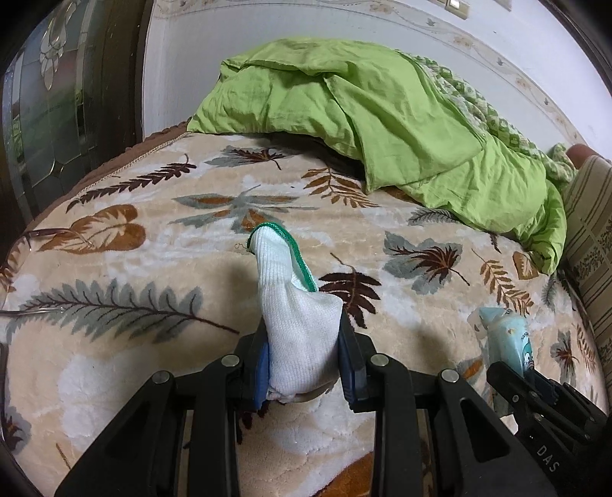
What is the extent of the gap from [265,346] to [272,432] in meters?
0.079

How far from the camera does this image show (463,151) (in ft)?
1.283

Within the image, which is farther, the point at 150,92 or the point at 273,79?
the point at 150,92

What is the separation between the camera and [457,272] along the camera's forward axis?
0.288m

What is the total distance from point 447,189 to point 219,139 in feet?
1.676

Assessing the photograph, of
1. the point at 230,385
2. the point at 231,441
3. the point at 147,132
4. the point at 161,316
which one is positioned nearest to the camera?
the point at 231,441

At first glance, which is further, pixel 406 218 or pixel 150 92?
pixel 150 92

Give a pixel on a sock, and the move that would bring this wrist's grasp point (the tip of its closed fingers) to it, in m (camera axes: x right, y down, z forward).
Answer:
(295, 306), offset (-0.004, -0.013, -0.033)

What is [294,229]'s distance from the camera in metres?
0.270

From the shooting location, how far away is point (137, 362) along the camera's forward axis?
12.2 centimetres

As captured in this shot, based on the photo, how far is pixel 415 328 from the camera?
0.657 ft

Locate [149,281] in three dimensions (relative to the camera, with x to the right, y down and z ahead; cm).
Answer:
(-13.8, 2.3, 17.5)

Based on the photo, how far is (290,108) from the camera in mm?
373

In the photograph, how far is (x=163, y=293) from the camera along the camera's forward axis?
17.1 cm

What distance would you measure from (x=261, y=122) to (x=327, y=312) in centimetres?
43.8

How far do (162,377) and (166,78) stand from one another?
3.312 ft

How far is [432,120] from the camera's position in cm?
36.8

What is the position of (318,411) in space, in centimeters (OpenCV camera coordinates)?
(0.9, 10.5, 13.2)
